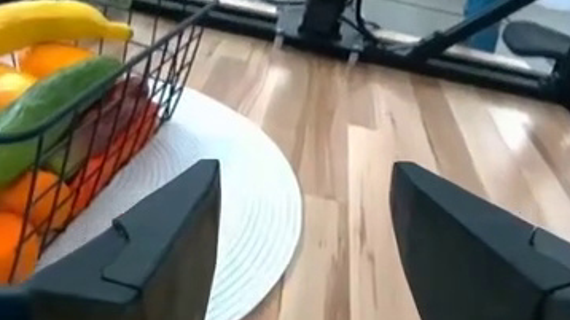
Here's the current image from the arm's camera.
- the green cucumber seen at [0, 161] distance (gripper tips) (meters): 0.264
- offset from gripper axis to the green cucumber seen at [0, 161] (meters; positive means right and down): [-0.172, 0.087]
